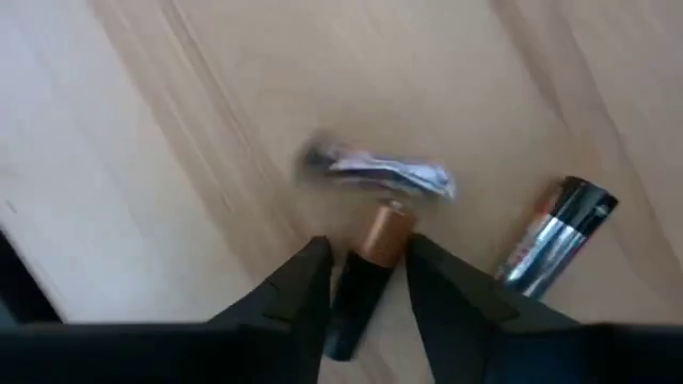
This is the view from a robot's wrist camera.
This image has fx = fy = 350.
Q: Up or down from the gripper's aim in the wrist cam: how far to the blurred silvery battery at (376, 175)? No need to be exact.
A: 27 mm up
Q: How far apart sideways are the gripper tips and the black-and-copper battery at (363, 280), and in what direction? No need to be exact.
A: 4 mm to the left
